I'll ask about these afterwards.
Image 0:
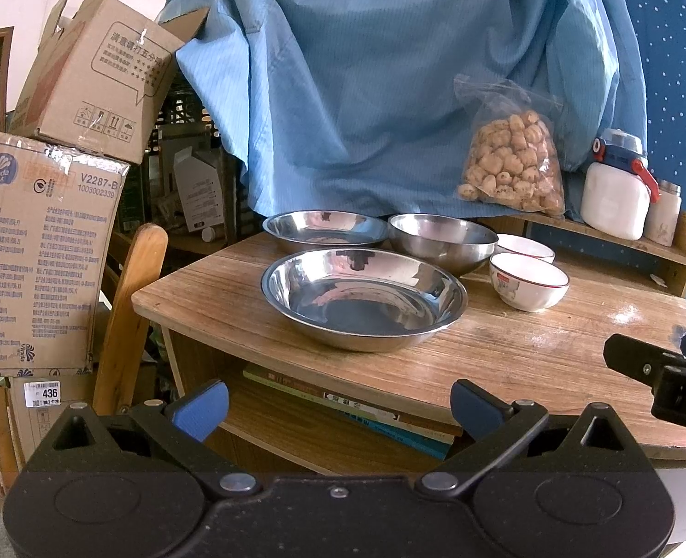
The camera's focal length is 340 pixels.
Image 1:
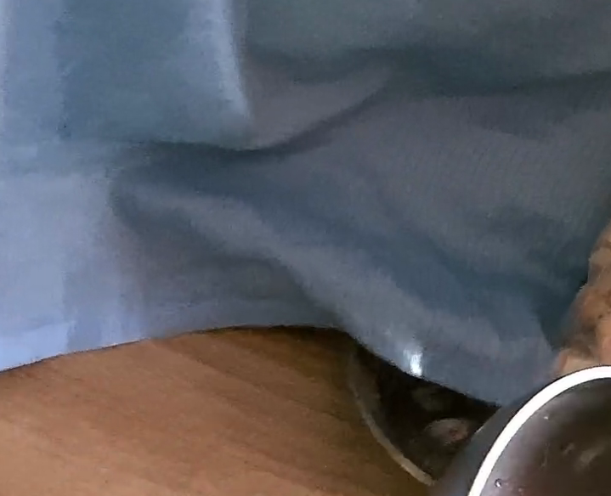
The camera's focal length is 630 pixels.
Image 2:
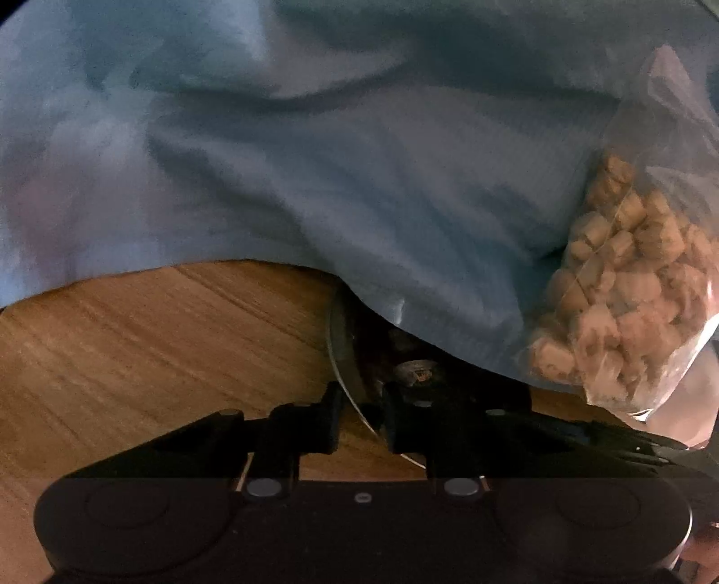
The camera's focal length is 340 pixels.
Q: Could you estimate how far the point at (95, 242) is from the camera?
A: I'd estimate 134 millimetres.
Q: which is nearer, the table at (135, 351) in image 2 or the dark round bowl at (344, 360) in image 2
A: The table is closer to the camera.
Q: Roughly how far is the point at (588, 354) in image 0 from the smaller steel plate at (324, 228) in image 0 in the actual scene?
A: About 347 millimetres, straight-line.
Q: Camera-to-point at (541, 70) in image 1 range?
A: Maybe 313 millimetres.
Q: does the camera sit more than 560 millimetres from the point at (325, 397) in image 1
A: No
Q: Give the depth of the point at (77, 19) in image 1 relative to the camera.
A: About 226 millimetres from the camera.
